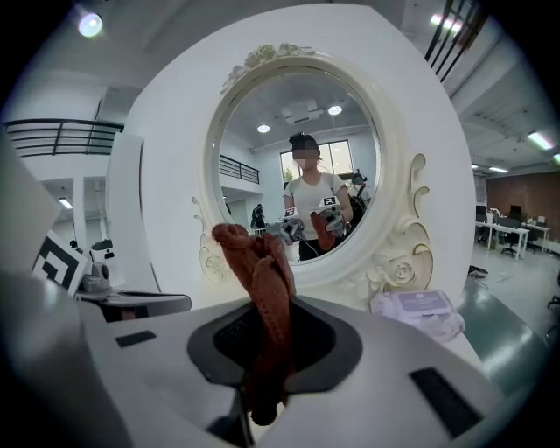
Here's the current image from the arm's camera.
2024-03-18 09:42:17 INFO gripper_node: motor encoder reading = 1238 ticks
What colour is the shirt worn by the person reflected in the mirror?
The person's shirt is white.
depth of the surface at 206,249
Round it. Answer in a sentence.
The distance from the camera to the surface at 206,249 is 40cm.
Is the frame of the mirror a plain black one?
No, it is an ornate cream-white frame.
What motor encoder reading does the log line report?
The log line reports a motor encoder reading of 1238 ticks.
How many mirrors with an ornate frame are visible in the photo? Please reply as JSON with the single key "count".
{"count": 1}
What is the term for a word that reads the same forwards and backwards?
Such a word is called a palindrome.
